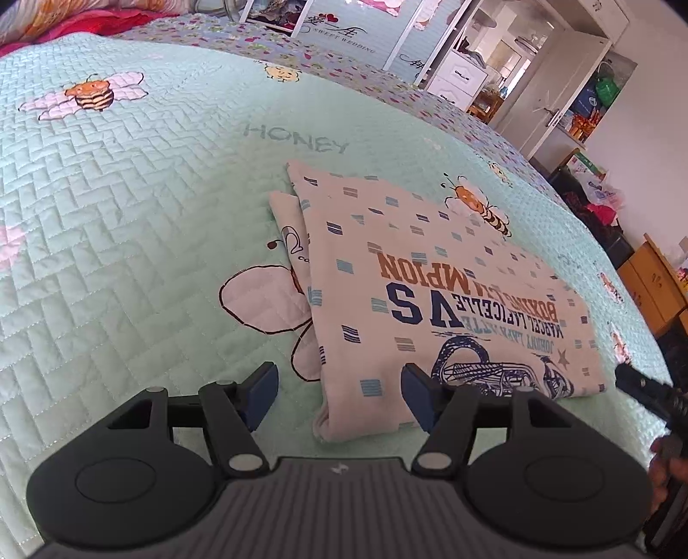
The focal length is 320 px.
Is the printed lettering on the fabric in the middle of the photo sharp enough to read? Yes, the larger printed words are clear enough to read, though they appear upside down.
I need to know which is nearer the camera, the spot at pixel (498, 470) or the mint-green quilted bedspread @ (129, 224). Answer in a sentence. The closer one is the spot at pixel (498, 470).
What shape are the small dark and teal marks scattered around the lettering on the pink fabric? They are small four-sided patches, roughly rectangular.
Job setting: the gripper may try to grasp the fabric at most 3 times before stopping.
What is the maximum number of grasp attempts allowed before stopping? 3 attempts
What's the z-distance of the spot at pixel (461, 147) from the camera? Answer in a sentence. It's about 69.5 centimetres away.
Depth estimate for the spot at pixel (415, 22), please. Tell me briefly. About 155.3 centimetres from the camera.
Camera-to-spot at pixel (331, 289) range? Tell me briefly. 19.3 centimetres.
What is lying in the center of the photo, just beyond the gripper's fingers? A folded pale pink printed cloth
